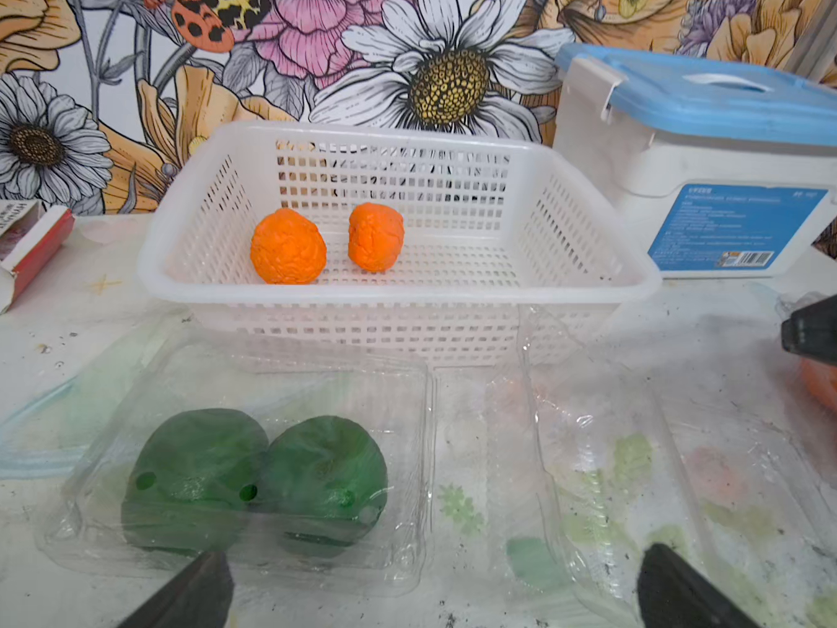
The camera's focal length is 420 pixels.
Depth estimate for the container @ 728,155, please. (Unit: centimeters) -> I'd say 39 centimeters.
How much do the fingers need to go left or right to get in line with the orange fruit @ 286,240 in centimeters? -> 13 centimeters to the left, roughly.
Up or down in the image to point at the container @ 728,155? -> That's a move up.
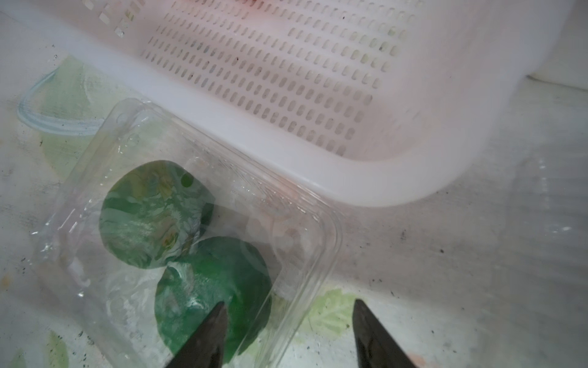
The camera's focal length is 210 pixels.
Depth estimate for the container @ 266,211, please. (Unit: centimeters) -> I'd say 18 centimeters.
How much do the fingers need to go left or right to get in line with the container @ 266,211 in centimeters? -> 2 centimeters to the left, roughly.
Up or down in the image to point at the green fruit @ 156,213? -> That's a move up.
